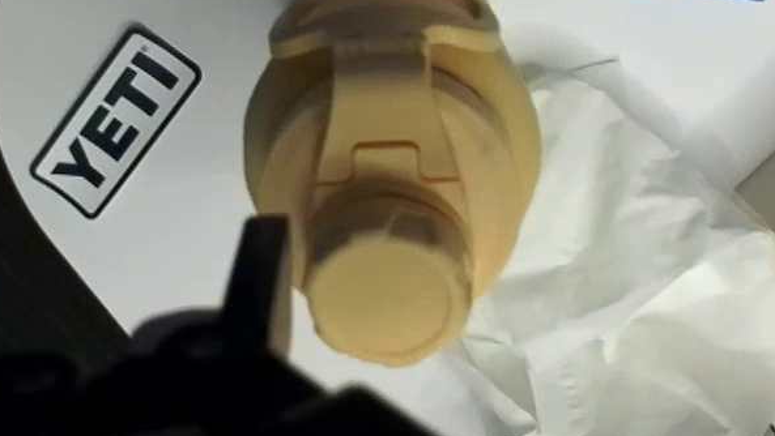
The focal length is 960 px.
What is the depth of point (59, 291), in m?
1.40
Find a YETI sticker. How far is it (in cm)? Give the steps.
Location: (145, 78)
Opposite edges: (81, 96), (150, 146)
Span in the image = √((150 − 81)² + (146 − 96)²) = 85 px
True span ≈ 4.2 cm
Depth = focal length × true span ÷ span in the image = 960 × 4.2 ÷ 85 = 47.4 cm
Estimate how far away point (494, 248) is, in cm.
25.7
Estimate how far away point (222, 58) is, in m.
0.47
